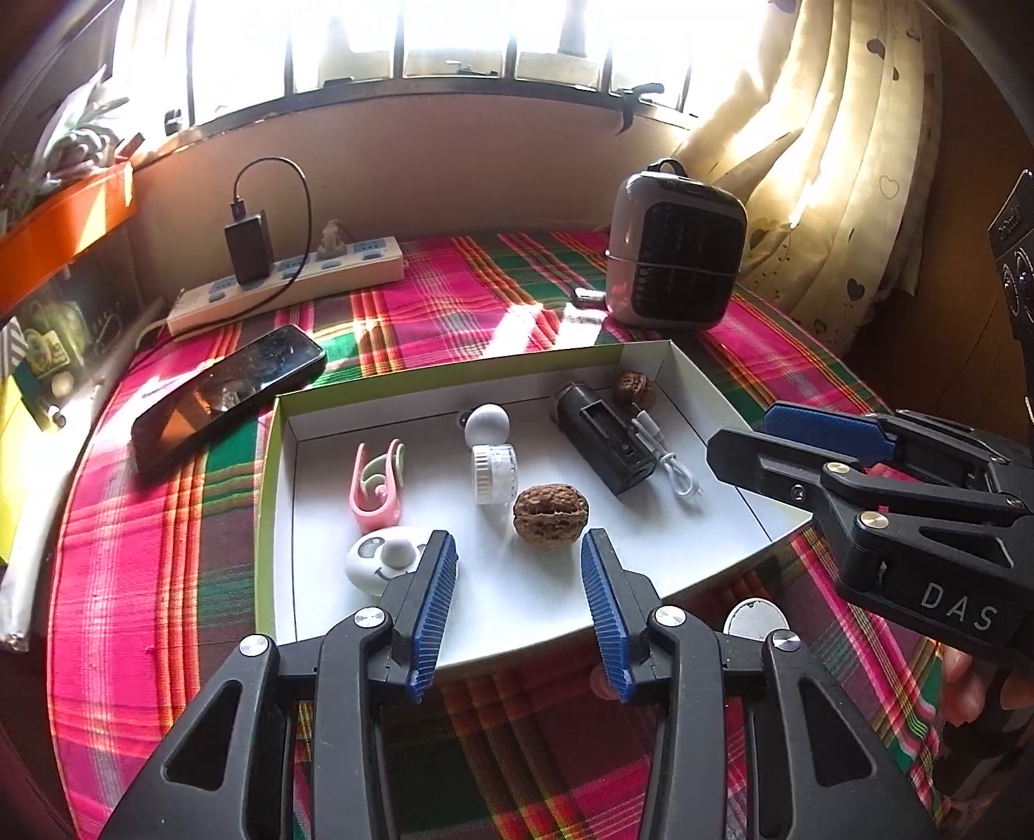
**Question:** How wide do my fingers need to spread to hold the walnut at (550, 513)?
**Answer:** 3.2 cm

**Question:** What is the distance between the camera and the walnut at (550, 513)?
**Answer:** 16.1 cm

